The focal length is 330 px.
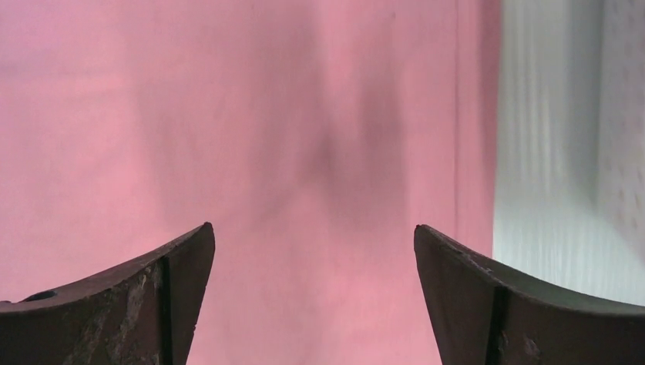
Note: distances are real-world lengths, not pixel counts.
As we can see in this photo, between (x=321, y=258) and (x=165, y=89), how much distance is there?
13.9 cm

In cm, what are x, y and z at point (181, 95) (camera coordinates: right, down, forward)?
(-8.4, -5.1, 19.7)

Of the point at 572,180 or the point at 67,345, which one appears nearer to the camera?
the point at 67,345

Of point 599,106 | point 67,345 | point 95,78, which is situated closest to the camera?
point 67,345

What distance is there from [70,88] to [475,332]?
249 millimetres

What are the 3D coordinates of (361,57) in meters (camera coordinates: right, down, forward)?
(0.021, -0.069, 0.184)

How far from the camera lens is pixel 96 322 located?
6.9 cm

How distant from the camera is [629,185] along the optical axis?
167 mm

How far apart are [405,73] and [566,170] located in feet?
0.341

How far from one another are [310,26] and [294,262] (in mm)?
138

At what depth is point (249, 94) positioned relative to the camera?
193 mm

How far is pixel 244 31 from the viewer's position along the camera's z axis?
188mm

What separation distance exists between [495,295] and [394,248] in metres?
0.120

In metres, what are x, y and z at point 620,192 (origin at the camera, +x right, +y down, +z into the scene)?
(0.156, 0.005, 0.172)

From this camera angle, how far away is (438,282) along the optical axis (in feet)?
0.391

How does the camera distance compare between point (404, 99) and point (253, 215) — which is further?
point (253, 215)

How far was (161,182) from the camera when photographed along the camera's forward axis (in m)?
0.208

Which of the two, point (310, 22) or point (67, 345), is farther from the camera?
point (310, 22)

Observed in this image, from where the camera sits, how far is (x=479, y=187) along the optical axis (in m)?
0.189

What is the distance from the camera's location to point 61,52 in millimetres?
200

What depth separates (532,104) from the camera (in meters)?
0.179

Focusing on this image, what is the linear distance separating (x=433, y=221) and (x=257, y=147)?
112 millimetres

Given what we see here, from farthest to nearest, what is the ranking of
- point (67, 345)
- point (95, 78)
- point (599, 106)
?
point (95, 78) → point (599, 106) → point (67, 345)
